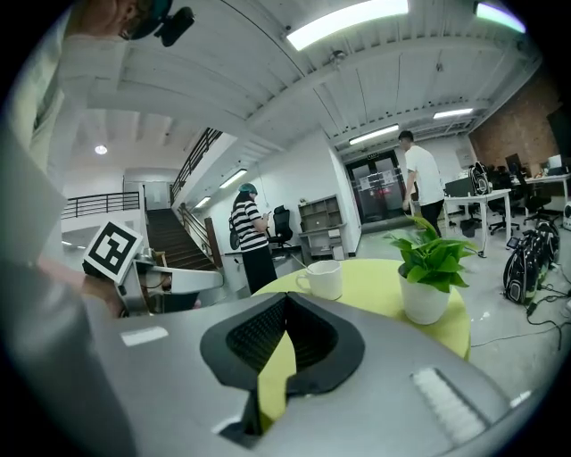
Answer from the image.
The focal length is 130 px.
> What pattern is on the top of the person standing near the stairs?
The top has black and white horizontal stripes.
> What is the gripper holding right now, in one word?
Nothing
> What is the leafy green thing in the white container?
It is a potted plant.
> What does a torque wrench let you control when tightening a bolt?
How much turning force is applied
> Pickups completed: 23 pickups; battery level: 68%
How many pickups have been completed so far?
23 pickups have been completed.
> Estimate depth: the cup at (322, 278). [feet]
around 1.1 feet
